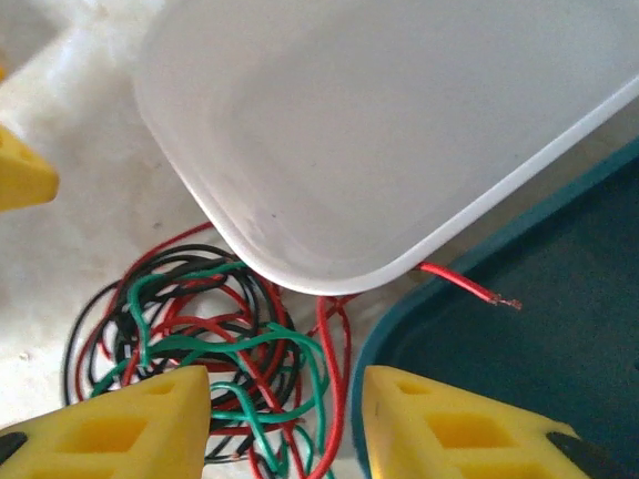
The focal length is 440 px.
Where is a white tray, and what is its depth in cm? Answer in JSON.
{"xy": [346, 104], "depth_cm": 24.4}
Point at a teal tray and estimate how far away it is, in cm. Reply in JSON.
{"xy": [558, 359], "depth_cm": 19.9}
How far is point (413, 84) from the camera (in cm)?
24.0
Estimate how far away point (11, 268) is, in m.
0.26
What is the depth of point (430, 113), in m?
0.23
